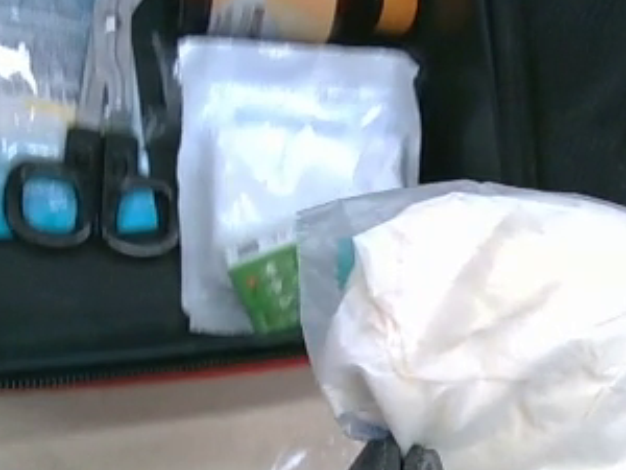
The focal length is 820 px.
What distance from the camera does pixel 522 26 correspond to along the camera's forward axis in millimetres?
302

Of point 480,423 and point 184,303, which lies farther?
point 184,303

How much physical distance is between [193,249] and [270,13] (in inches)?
3.70

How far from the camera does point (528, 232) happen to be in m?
0.136

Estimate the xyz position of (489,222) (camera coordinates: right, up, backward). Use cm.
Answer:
(3.0, 0.2, -13.5)

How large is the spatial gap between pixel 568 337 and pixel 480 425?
22 millimetres

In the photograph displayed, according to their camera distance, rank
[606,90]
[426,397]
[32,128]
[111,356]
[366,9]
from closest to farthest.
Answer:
[426,397]
[111,356]
[606,90]
[32,128]
[366,9]

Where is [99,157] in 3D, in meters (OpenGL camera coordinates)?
(-0.077, 0.027, -0.319)

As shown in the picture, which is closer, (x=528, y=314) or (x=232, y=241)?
(x=528, y=314)

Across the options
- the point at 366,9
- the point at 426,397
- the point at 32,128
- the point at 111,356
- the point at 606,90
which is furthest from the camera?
the point at 366,9

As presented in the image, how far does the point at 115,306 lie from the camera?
1.046 feet

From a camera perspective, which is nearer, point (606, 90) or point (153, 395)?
point (606, 90)

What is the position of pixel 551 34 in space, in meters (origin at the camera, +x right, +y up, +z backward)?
(0.088, 0.073, -0.297)

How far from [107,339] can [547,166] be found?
175 millimetres

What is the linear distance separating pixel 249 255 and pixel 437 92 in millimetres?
104

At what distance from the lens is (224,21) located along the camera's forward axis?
0.324 m

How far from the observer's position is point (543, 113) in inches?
11.60

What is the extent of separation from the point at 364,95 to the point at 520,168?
0.227 feet

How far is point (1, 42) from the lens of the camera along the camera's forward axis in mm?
312

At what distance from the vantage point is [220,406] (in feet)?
1.095

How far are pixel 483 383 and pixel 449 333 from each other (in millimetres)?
11

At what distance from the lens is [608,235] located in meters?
0.137

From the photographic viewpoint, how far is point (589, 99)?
0.924ft
